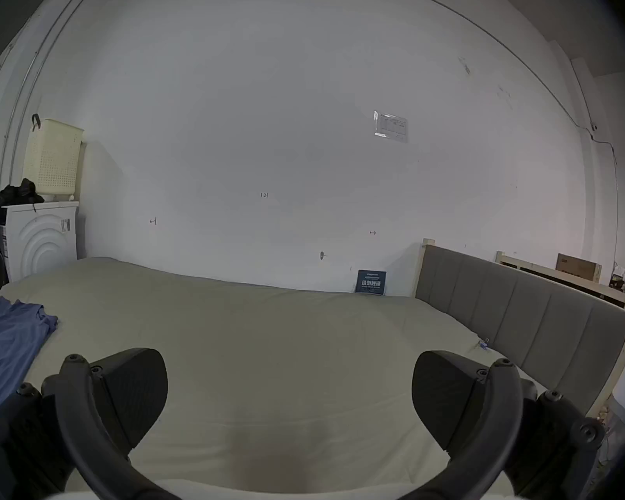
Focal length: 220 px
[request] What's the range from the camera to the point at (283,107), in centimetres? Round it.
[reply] That's 102 centimeters.
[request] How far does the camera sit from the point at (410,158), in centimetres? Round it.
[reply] About 116 centimeters.
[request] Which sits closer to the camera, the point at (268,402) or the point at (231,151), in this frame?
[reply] That would be the point at (268,402).
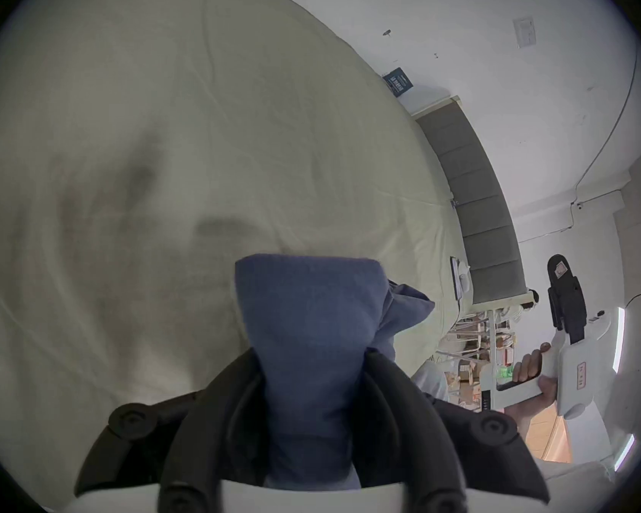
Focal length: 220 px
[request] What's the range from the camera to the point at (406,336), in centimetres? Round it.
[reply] That's 33 centimeters.
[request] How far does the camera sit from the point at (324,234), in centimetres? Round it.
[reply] About 21 centimeters.
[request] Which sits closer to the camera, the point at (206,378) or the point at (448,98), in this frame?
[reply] That would be the point at (206,378).
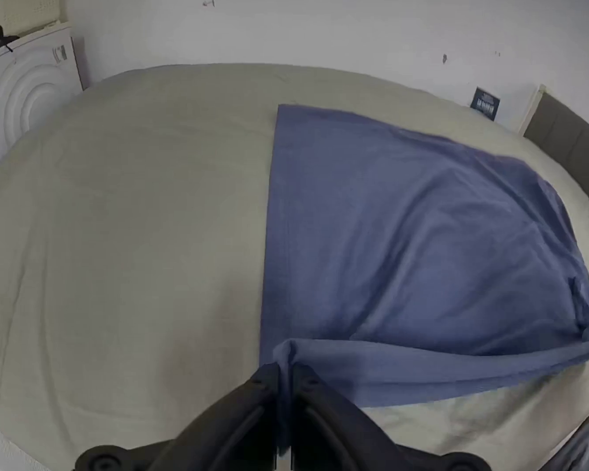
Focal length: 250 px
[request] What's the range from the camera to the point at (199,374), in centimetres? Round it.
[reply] That's 14 centimeters.
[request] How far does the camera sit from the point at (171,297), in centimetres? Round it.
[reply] About 17 centimeters.
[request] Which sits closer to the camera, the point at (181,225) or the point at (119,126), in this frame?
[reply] That would be the point at (181,225).
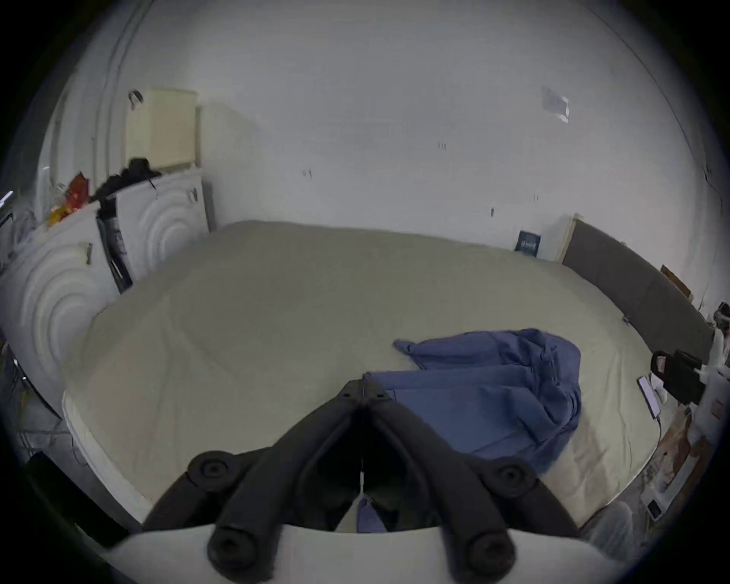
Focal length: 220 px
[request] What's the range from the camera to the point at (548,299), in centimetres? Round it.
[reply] That's 58 centimeters.
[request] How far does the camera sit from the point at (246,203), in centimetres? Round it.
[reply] About 103 centimeters.
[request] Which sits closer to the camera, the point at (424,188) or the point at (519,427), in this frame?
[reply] That would be the point at (519,427).
